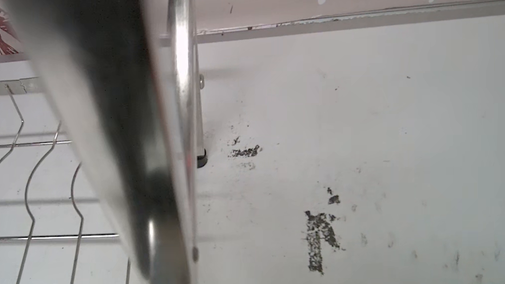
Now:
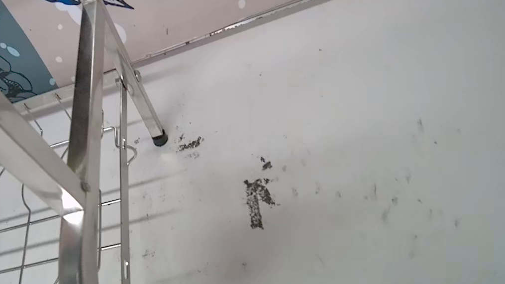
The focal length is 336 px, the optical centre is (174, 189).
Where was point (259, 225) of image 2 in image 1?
[319, 268]
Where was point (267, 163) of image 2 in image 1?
[334, 197]
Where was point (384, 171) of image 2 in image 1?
[469, 240]
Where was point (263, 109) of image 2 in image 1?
[335, 131]
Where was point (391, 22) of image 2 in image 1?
[492, 65]
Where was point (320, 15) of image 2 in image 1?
[411, 36]
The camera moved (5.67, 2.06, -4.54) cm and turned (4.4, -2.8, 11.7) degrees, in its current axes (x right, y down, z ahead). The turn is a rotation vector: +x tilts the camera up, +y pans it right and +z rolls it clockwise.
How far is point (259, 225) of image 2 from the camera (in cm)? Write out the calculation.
Same point in image 1: (319, 268)
Lens distortion: small
Corrected for the turn = (319, 268) rotated by (-4.4, 2.8, -11.7) degrees = (358, 263)
Parallax in x = 358 - 259 = 99 px
Pixels from centre = 358 - 174 = 184 px
Depth = (focal length × move right - pixels from centre × move ahead) / parallax = (336 × 5.67 - 184 × (-4.54)) / 99 = (1905.12 - (-835.36)) / 99 = 2740.48 / 99 = 27.7 cm
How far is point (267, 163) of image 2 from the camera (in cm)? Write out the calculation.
Same point in image 1: (334, 197)
Lens distortion: small
Corrected for the turn = (334, 197) rotated by (-4.4, 2.8, -11.7) degrees = (356, 188)
Parallax in x = 356 - 267 = 89 px
Pixels from centre = 356 - 174 = 182 px
Depth = (focal length × move right - pixels from centre × move ahead) / parallax = (336 × 5.67 - 182 × (-4.54)) / 89 = (1905.12 - (-826.28)) / 89 = 2731.4 / 89 = 30.7 cm
